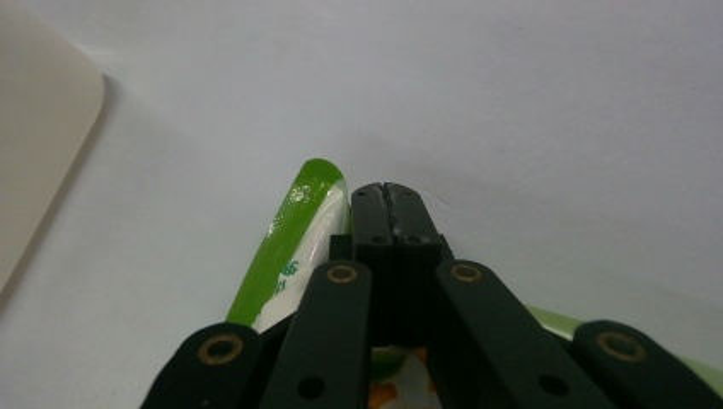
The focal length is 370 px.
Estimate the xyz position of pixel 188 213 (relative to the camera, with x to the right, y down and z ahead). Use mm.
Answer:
(-66, 3, 143)

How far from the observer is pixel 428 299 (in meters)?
0.079

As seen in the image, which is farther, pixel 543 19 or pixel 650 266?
pixel 543 19

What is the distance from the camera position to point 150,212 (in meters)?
0.148

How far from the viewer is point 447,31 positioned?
134 millimetres

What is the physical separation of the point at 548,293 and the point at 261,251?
0.274 ft

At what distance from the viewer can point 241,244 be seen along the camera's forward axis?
0.133 metres

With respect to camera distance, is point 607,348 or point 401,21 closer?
point 607,348

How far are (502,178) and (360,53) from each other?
0.072 metres

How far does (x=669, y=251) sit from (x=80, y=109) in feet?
0.685

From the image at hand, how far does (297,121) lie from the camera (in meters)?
0.141

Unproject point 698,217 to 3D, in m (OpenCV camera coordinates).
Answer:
(0.090, 0.003, 0.098)

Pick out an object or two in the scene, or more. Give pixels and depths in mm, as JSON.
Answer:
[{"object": "tray", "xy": [43, 145], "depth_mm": 140}]

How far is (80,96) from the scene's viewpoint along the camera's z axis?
0.148 m

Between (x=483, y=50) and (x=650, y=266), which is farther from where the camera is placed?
(x=483, y=50)

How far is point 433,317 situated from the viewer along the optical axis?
0.251 feet

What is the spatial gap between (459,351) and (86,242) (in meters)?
0.159

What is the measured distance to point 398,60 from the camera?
13.6cm
